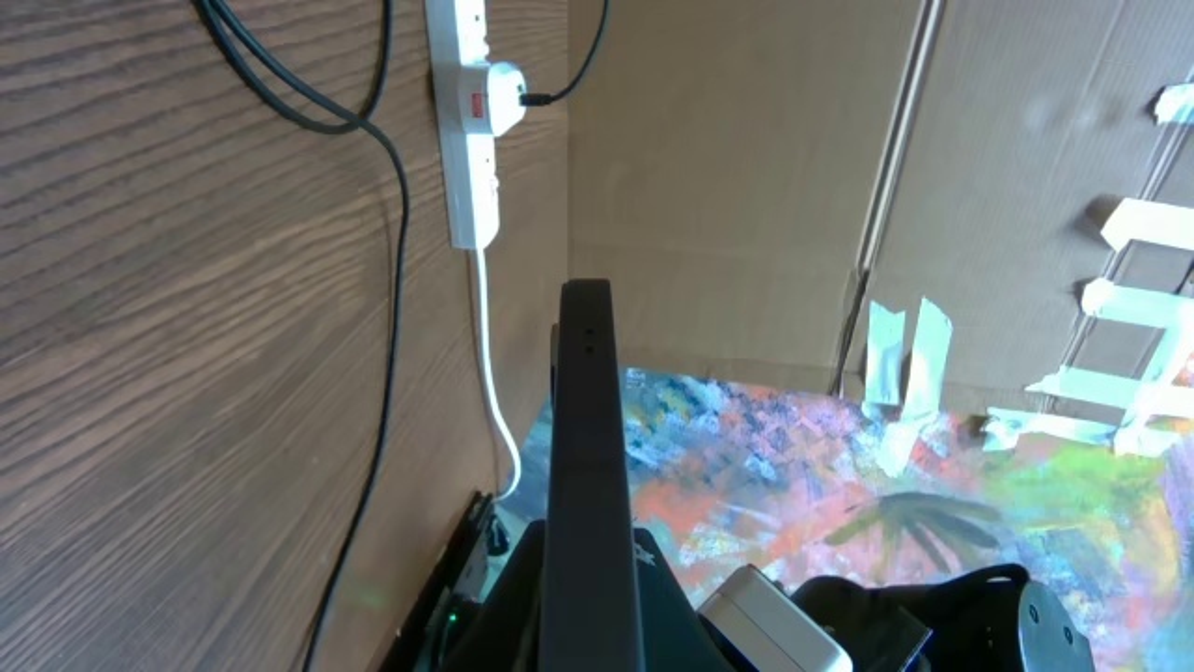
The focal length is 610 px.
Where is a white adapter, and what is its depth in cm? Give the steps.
Location: (478, 84)
Opposite edges: (440, 126), (521, 118)
Apparent size = sqrt((521 - 440)^2 + (126 - 118)^2) = 81 px
Actual size: about 6.3 cm
Depth = focal length * actual size / apparent size = 610 * 6.3 / 81 = 47.4 cm
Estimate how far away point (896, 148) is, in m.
0.771
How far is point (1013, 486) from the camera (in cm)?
95.5
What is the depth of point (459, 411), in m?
0.583
